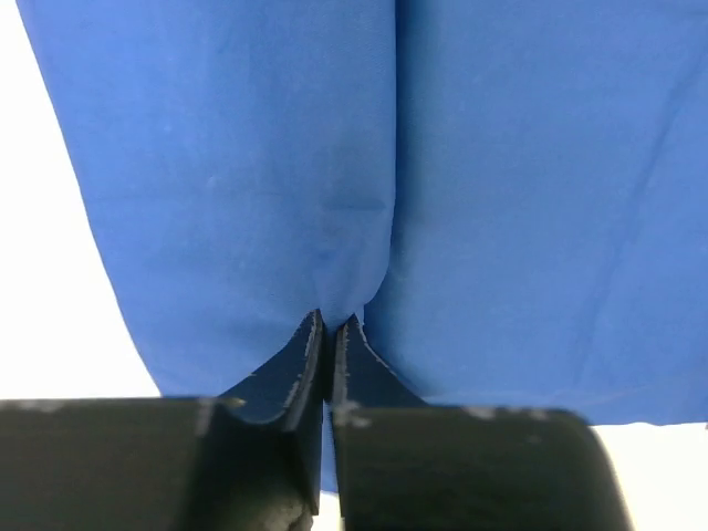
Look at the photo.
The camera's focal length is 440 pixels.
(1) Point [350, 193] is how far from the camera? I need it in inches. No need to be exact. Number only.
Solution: 6
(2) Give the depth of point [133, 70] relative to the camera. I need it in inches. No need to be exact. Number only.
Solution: 6
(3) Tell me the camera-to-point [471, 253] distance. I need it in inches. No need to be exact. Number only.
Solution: 8
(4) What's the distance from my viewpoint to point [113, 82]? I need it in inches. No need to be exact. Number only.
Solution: 6
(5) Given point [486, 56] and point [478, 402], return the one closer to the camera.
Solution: point [486, 56]
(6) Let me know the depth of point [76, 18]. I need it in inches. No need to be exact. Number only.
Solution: 5
